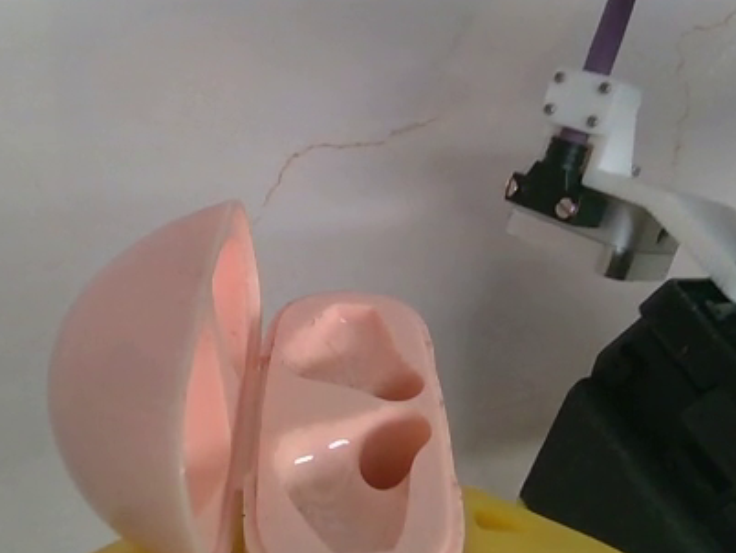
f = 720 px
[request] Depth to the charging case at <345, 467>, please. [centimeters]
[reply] 7.3 cm.
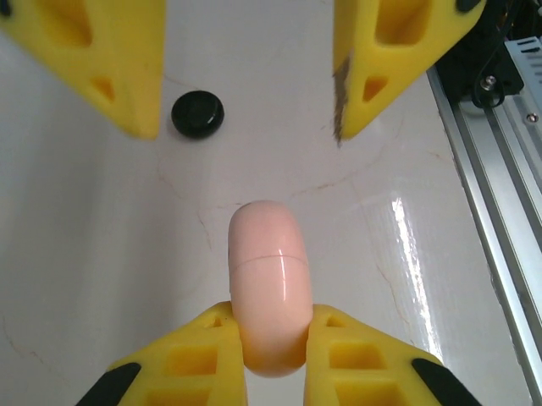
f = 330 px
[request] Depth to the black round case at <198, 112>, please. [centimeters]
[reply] 30.5 cm.
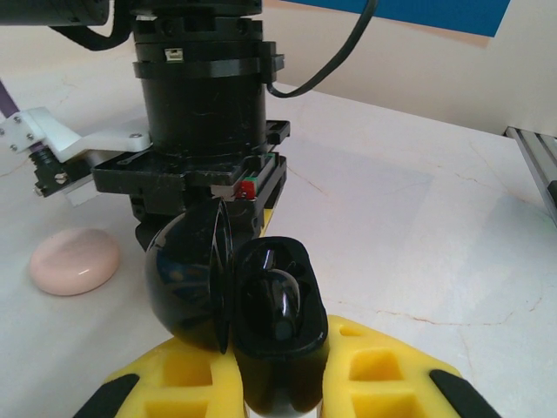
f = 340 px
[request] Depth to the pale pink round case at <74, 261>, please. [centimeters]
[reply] 19.8 cm.
